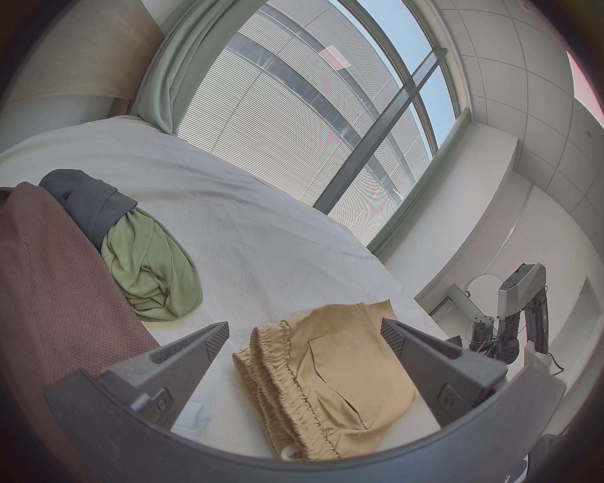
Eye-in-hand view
[request] what is distance of the spot at pixel (x=276, y=169) to the camera
In cm, please. Roughly is fine.
[reply] around 116 cm
[request] Between the spot at pixel (x=353, y=201) and the spot at pixel (x=201, y=241), which is further from where the shot was taken?
[reply] the spot at pixel (x=353, y=201)
[request] Need to know if the spot at pixel (x=387, y=228) is further from the camera than the spot at pixel (x=360, y=121). Answer yes or no.
[reply] yes
[request] Is the spot at pixel (x=439, y=257) further back in the scene than the spot at pixel (x=181, y=288)? Answer yes or no.
[reply] yes
